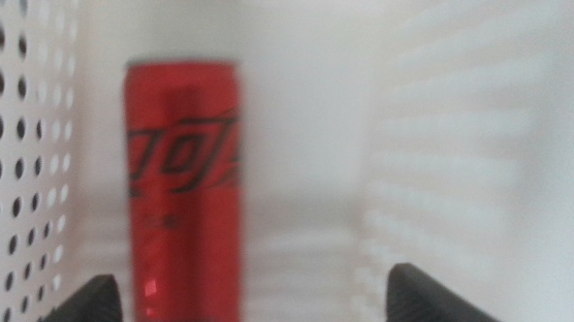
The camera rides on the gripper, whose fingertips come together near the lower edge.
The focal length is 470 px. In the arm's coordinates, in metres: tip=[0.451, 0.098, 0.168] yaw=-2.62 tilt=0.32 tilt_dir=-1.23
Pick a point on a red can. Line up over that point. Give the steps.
Red can: pixel (184, 206)
Spot straight below the gripper: (239, 234)
Offset right in the image ≈ -0.024 m
Offset up in the image ≈ 0.018 m
Image right, in the arm's axes = (cos(yaw), sin(yaw)) = (cos(-2.62), sin(-2.62)) = (-0.867, -0.498)
Image up, in the arm's axes = (-sin(yaw), cos(yaw)) = (0.498, -0.867)
Move = offset right × image right + offset up × image up = -0.024 × (-0.867, -0.498) + 0.018 × (0.498, -0.867) = (0.030, -0.004) m
Target = tip + move = (0.451, 0.098) + (0.030, -0.004) = (0.481, 0.094) m
Distance to move = √(0.030² + (-0.004)²) = 0.030 m
Lined up before the move (within 0.02 m)? 0.030 ≥ 0.02, so no
